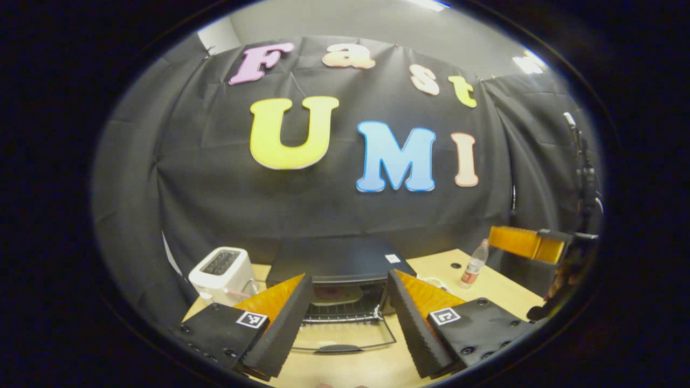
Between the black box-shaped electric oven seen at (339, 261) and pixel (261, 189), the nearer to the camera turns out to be the black box-shaped electric oven seen at (339, 261).
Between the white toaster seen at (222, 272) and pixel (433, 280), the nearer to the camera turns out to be the white toaster seen at (222, 272).
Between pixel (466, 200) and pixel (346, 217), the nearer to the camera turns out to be pixel (346, 217).
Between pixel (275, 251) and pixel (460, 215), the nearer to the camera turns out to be pixel (275, 251).
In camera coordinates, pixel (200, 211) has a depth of 53.4 cm.
